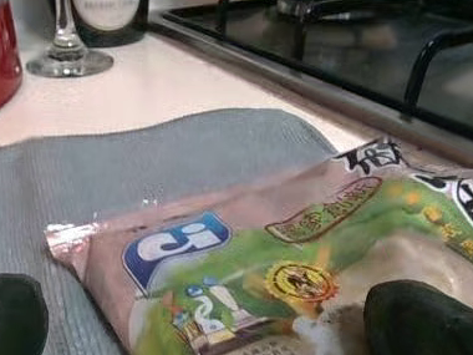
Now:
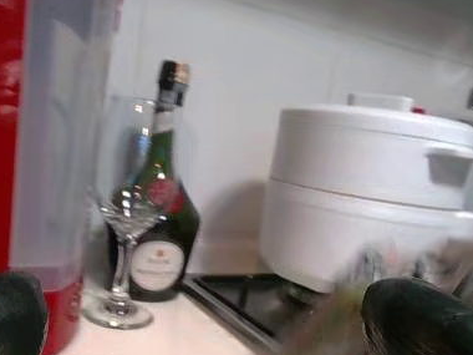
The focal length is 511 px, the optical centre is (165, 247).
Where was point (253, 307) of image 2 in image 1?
[235, 31]
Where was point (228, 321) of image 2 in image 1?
[209, 52]
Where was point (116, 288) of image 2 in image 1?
[60, 30]
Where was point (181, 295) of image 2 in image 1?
[148, 36]
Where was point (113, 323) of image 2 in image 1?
[63, 71]
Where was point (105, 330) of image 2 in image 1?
[53, 81]
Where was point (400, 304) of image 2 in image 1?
on the gripper
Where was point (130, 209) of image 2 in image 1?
out of view
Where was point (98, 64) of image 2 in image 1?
out of view
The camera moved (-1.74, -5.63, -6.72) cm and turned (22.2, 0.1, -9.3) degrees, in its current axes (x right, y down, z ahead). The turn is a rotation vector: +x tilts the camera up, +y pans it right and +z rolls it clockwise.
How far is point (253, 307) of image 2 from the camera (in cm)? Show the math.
In image 1: (235, 31)
Lens distortion: small
With the camera's turn undone = (235, 31) rotated by (-22.2, -0.1, 9.3) degrees = (245, 253)
Disparity in y = 253 - 307 = -54 px
Pixels from centre = 253 - 247 = 6 px
Depth = (focal length * move down - pixels from centre * move ahead) / disparity = (511 * (-5.63) - 6 * (-6.72)) / (-54) = (-2876.93 - (-40.32)) / (-54) = -2836.61 / (-54) = 52.5 cm
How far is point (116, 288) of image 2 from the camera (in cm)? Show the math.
In image 1: (60, 30)
Lens distortion: small
With the camera's turn undone = (60, 30) rotated by (-22.2, -0.1, 9.3) degrees = (86, 226)
Disparity in y = 226 - 288 = -62 px
Pixels from centre = 226 - 247 = -21 px
Depth = (focal length * move down - pixels from centre * move ahead) / disparity = (511 * (-5.63) - (-21) * (-6.72)) / (-62) = (-2876.93 - 141.12) / (-62) = -3018.05 / (-62) = 48.7 cm
